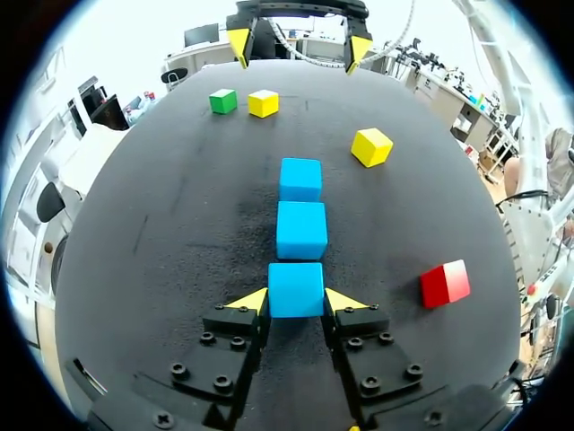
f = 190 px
A hand sweeping in sideways from the right side of the frame would come level with which one first, the green cube @ 224,99 or the yellow cube @ 371,147?
The yellow cube
In a mirror-image copy of the picture, is the yellow cube @ 371,147 farther right than the green cube @ 224,99?
No
Tearing strips off a print of this image starting at its bottom, which of the blue cube @ 296,291 or the yellow cube @ 371,147 is torn away first?
The blue cube
If you ran a tape measure from the lens to each object, which of the green cube @ 224,99 or the blue cube @ 296,291 would give the smaller reading?
The blue cube
